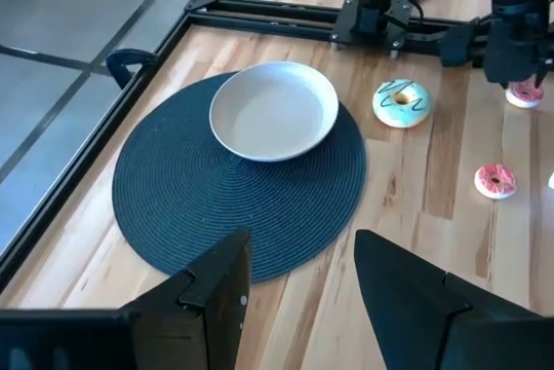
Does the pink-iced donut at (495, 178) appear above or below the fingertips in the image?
above
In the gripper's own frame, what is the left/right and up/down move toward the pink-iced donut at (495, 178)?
right by 27.4 centimeters, down by 8.2 centimeters
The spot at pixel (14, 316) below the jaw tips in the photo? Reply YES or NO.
YES
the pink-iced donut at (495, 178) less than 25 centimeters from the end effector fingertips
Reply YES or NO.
NO
